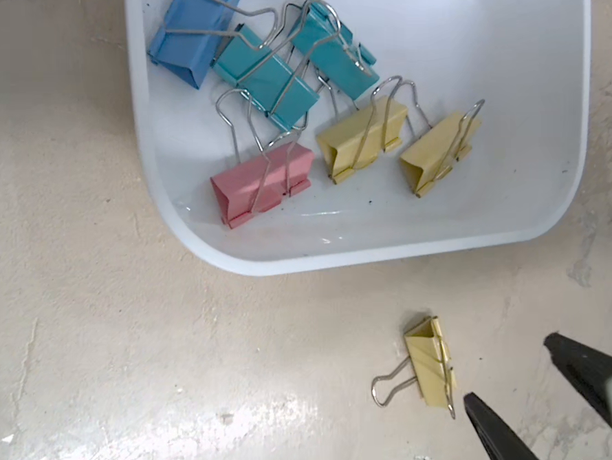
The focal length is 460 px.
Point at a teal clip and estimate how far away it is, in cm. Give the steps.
Position in the image: (252, 69)
Edge pixels: (232, 38), (310, 108)
Size in pixels = sqrt((310 - 232)^2 + (108 - 38)^2) = 105 px
Real size: about 5.0 cm
Depth = focal length * real size / size in pixels = 460 * 5.0 / 105 = 21.9 cm
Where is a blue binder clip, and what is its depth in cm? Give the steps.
Position in the image: (340, 55)
Edge pixels: (301, 14), (373, 86)
Size in pixels = sqrt((373 - 301)^2 + (86 - 14)^2) = 102 px
Real size: about 5.1 cm
Depth = focal length * real size / size in pixels = 460 * 5.1 / 102 = 23.0 cm
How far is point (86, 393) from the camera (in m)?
0.224
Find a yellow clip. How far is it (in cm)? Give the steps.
Position in the image: (436, 153)
Edge pixels: (407, 179), (478, 116)
Size in pixels = sqrt((478 - 407)^2 + (179 - 116)^2) = 95 px
Real size: about 5.8 cm
Depth = focal length * real size / size in pixels = 460 * 5.8 / 95 = 28.1 cm
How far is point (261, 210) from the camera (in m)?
0.244
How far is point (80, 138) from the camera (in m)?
0.214
